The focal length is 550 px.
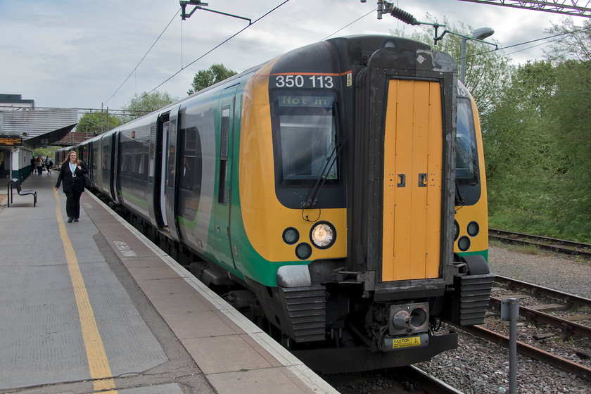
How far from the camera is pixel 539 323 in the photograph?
7.84m

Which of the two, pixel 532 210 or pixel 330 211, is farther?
pixel 532 210

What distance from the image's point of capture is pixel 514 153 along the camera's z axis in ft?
76.7

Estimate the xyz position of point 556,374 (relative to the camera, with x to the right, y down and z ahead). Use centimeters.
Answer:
(286, 194, 603)

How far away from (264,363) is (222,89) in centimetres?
338

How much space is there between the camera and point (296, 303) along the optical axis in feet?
15.3

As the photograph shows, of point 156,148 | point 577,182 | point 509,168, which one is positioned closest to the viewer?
point 156,148

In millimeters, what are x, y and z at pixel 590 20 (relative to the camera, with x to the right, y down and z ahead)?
(10218, -6102, 19078)

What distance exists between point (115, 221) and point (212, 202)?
856 centimetres

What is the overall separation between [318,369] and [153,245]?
19.4ft

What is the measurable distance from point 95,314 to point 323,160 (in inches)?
115

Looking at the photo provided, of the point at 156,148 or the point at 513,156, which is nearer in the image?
the point at 156,148

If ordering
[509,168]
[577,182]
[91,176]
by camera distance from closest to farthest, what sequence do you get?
[577,182], [509,168], [91,176]

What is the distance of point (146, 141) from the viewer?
11.6 m

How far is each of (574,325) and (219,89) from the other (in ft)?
18.0

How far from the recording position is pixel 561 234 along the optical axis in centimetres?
1861

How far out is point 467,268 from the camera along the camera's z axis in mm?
5422

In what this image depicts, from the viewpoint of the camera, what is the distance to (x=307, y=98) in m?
5.06

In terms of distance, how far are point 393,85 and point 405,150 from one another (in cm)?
58

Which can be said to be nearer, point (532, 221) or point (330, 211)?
point (330, 211)

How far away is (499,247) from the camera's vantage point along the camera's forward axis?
605 inches

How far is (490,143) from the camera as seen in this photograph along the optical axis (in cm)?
2336

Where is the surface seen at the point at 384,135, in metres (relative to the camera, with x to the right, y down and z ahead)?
(0.77, -0.53, 4.78)
